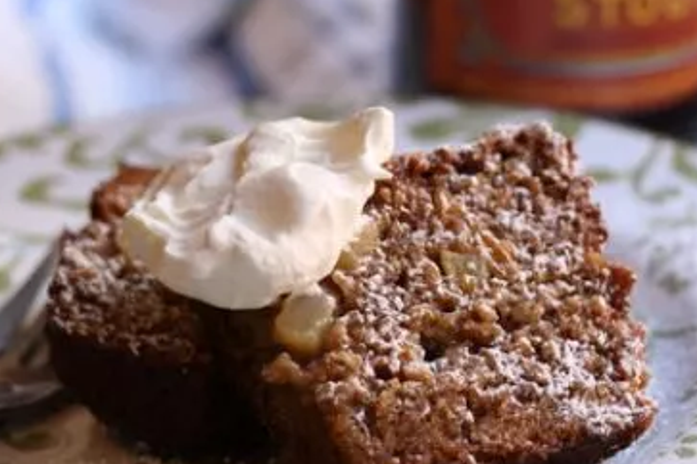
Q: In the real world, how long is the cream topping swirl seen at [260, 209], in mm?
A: 47 mm
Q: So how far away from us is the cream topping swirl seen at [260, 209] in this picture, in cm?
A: 43.8 cm
